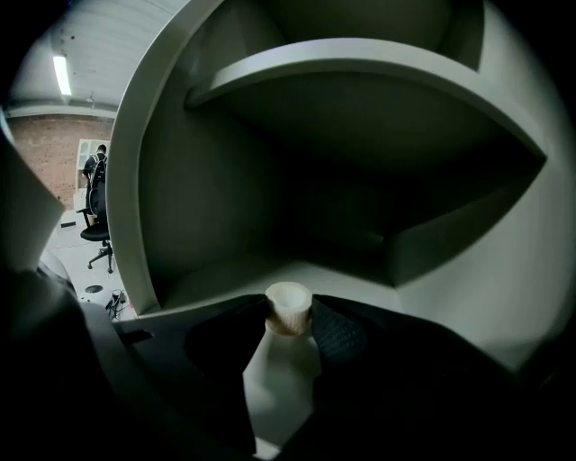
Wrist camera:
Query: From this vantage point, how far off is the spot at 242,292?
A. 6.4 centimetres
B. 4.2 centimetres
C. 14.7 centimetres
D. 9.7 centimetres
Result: C
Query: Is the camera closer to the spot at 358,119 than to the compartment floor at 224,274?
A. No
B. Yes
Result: B
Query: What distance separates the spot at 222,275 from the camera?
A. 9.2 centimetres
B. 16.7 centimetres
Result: B
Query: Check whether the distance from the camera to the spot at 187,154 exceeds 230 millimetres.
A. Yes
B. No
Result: B
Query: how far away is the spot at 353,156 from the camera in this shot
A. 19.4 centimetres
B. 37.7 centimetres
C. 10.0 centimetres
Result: A
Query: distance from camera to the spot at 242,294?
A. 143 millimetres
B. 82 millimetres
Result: A
